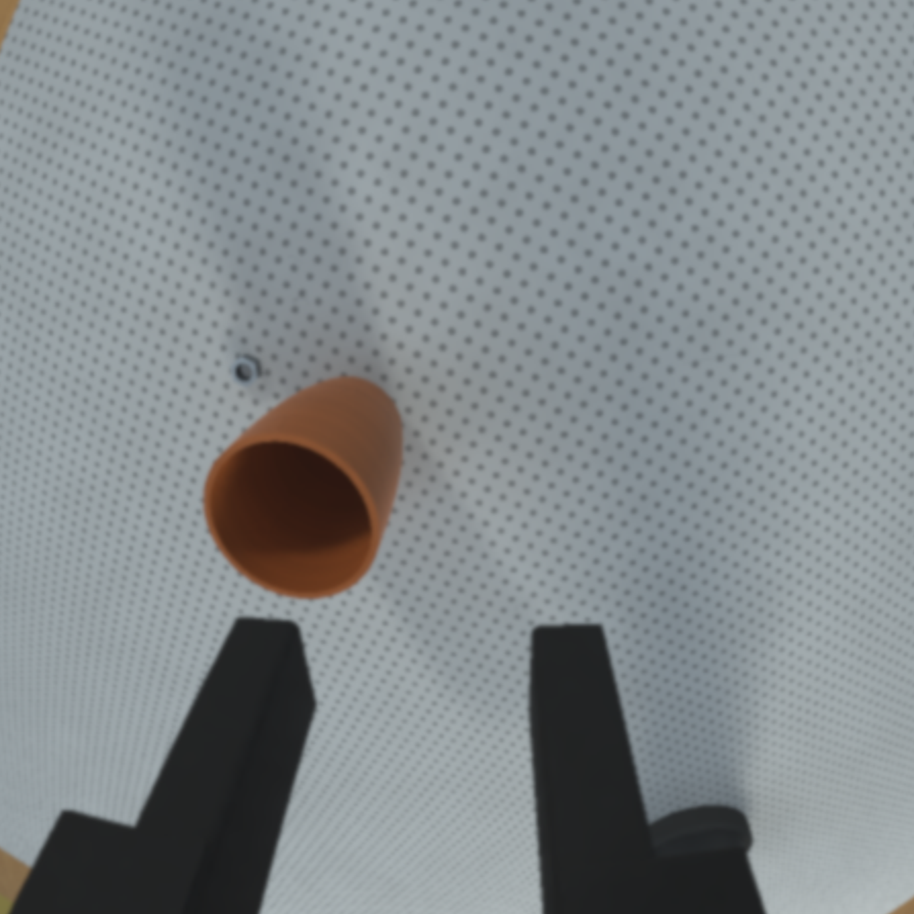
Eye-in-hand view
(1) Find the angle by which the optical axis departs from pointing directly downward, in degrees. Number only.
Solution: 24
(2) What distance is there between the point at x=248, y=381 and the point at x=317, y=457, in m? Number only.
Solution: 0.049
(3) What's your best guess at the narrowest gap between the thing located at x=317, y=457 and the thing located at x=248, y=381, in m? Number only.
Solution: 0.022
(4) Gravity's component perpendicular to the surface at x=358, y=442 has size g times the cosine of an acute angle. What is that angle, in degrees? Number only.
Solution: 89
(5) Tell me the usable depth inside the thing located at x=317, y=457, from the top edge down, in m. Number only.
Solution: 0.088
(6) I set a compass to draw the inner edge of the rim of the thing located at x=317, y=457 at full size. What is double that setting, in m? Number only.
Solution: 0.059
